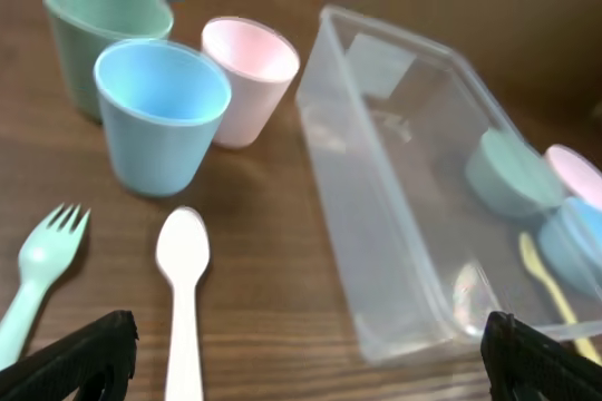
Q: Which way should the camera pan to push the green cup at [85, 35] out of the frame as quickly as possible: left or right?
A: Right.
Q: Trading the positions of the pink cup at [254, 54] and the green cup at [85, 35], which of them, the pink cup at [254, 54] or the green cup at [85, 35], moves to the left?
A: The pink cup.
